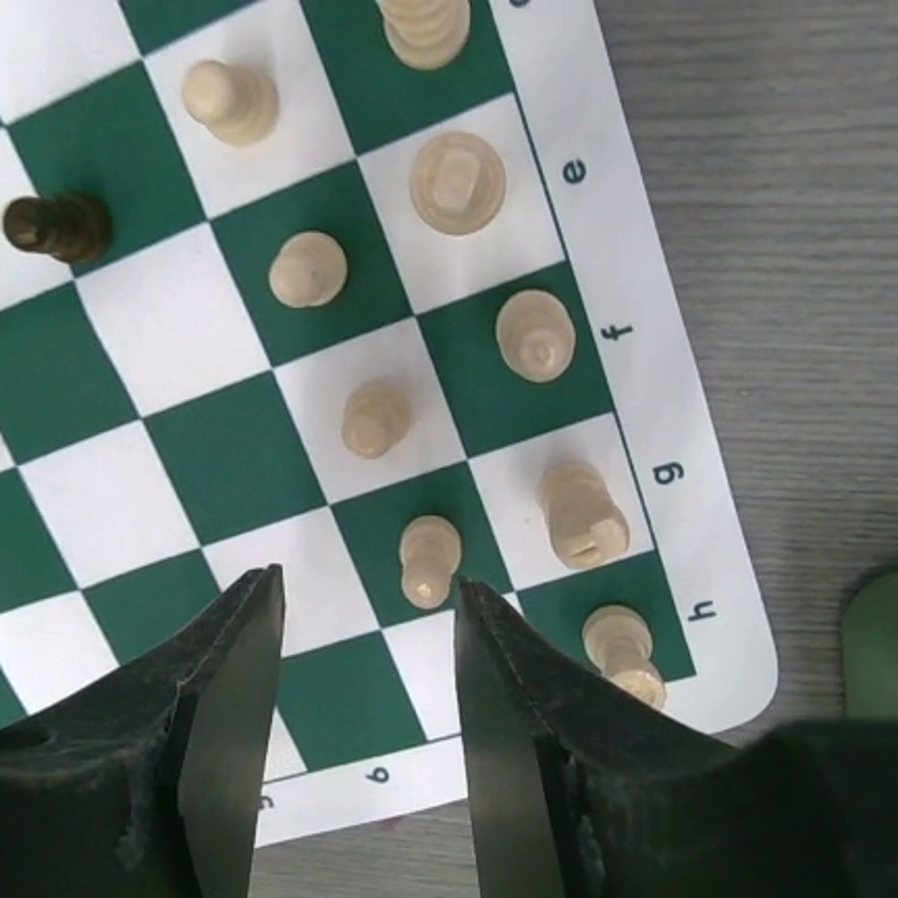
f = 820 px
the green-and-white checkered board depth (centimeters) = 20.9
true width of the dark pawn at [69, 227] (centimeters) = 1.3
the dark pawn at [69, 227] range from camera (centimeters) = 17.5
